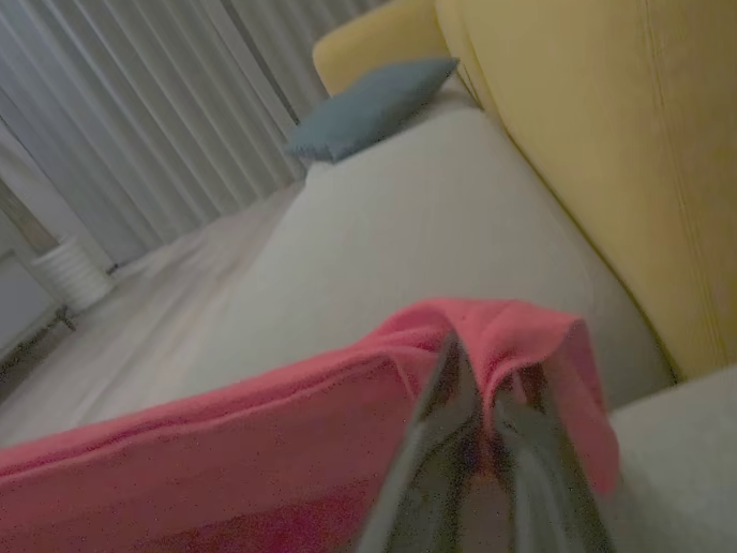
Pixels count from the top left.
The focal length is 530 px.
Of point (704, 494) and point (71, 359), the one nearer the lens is point (704, 494).
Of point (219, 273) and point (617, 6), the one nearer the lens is point (617, 6).
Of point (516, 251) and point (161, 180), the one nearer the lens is point (516, 251).
